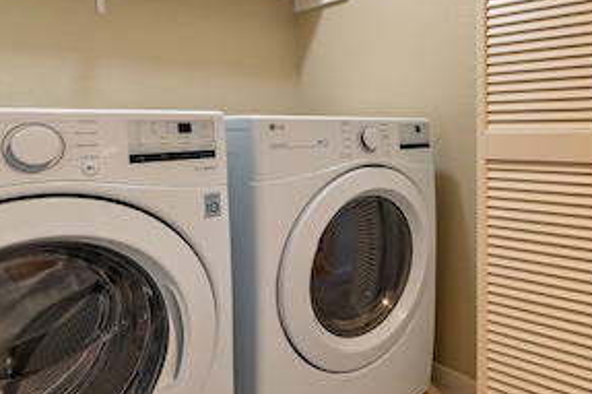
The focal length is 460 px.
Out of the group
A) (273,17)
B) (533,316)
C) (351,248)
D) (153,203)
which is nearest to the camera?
(153,203)

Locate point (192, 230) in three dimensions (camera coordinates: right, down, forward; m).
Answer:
(-0.18, 0.05, 1.01)

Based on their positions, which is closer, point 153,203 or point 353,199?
point 153,203

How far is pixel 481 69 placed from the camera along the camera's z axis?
116cm

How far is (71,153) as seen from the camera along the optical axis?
900mm

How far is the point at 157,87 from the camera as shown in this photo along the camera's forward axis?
185 centimetres

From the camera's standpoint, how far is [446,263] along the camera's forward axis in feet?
5.08

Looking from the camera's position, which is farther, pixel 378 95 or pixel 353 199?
pixel 378 95

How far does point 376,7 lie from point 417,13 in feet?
0.70

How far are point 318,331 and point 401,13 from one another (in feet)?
3.52

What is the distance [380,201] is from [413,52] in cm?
56

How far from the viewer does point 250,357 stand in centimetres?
122

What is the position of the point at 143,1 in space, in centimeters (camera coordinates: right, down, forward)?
(-52, -72, 178)

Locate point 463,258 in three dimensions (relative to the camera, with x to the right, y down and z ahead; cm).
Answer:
(56, 20, 149)

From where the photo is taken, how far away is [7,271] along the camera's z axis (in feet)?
3.20

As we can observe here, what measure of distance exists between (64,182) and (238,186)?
374 mm

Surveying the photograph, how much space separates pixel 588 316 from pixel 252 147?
35.7 inches

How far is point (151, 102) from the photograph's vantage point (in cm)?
184

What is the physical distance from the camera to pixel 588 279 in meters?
1.03

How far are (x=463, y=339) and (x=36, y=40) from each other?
1654 millimetres

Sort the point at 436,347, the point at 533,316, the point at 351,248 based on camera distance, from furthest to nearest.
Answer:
the point at 436,347 > the point at 351,248 > the point at 533,316

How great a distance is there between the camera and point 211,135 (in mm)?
1013
